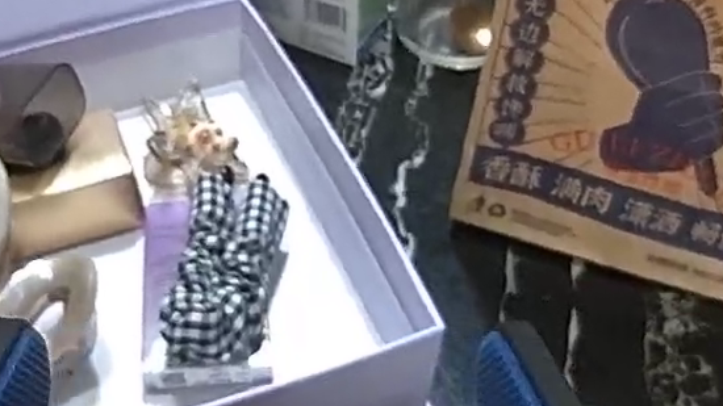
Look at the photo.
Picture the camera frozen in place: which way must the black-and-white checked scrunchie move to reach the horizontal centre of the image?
Right

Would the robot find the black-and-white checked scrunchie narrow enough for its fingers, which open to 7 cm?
Yes

